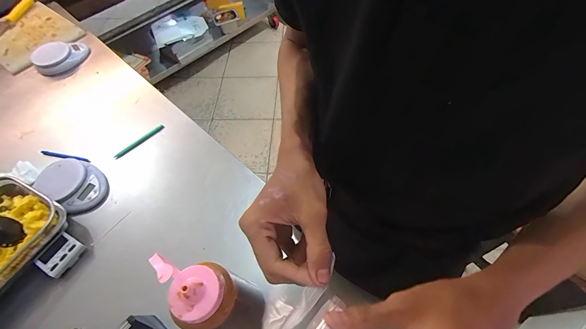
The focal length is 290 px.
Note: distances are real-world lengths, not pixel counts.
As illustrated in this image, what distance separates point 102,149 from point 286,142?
38.93 inches

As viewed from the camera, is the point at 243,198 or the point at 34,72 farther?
the point at 34,72

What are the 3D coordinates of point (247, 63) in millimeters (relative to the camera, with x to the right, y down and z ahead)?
(-336, -742, 2128)

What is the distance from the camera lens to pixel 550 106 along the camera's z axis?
0.843 ft

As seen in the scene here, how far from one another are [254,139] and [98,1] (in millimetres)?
1247

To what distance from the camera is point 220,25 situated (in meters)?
1.968

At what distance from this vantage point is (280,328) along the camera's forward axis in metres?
0.248

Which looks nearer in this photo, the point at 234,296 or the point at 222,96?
the point at 234,296

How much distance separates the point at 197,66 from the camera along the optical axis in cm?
208.6

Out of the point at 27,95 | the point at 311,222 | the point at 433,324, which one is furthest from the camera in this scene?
the point at 27,95

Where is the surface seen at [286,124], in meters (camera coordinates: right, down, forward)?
(-0.007, -0.046, 0.332)

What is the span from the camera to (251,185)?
64.3cm

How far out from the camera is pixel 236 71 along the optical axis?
2.095m

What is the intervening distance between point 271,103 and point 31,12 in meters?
1.175

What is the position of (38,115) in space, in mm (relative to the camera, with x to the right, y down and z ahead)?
(-710, -136, 809)

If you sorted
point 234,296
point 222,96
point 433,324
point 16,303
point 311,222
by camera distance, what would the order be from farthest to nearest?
point 222,96
point 16,303
point 234,296
point 311,222
point 433,324

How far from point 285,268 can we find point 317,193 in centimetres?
7.1

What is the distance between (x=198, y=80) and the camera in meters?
2.042

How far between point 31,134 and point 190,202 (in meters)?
0.537

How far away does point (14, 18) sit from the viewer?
976 millimetres

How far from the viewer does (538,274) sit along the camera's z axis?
241mm

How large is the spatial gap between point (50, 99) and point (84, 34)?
25.1 centimetres

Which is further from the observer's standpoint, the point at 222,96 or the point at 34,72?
the point at 222,96
